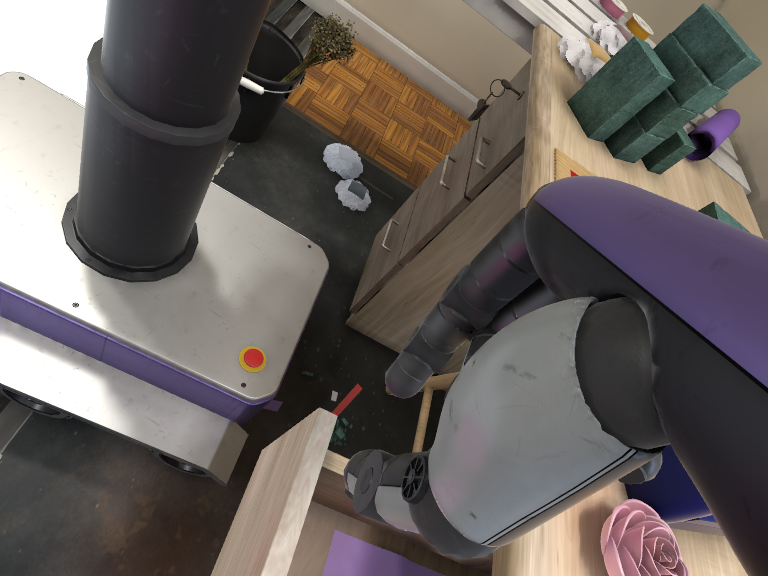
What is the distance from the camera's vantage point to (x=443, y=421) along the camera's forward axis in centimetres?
15.5

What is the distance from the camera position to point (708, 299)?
10.1cm

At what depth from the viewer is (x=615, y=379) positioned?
0.114 meters

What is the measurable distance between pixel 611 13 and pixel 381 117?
84.4cm

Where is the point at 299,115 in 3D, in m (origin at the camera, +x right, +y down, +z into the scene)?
(-0.283, -0.577, 1.621)

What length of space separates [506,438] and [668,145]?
0.878 m

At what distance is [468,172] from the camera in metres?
0.958

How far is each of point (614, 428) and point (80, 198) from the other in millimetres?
786

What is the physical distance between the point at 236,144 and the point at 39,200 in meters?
0.717

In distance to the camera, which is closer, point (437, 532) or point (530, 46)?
point (437, 532)

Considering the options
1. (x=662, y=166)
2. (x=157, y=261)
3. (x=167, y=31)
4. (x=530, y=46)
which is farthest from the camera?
(x=530, y=46)

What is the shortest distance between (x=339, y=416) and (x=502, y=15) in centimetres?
95.3

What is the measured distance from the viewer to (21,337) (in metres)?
0.760

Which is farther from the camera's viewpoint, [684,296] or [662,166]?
[662,166]

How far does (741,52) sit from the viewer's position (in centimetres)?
66.8

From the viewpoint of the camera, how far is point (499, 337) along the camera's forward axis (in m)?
0.143

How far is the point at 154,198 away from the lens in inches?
25.42

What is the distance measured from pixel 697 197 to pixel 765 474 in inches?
40.22

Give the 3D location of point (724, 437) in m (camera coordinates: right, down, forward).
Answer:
(0.061, 0.027, 0.087)

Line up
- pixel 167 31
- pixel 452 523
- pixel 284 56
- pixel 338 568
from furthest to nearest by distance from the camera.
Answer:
pixel 284 56, pixel 167 31, pixel 338 568, pixel 452 523

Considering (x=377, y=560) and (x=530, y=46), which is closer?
(x=377, y=560)

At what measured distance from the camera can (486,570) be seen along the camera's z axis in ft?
1.604

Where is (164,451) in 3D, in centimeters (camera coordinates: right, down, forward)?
(-35.6, 26.5, 78.6)
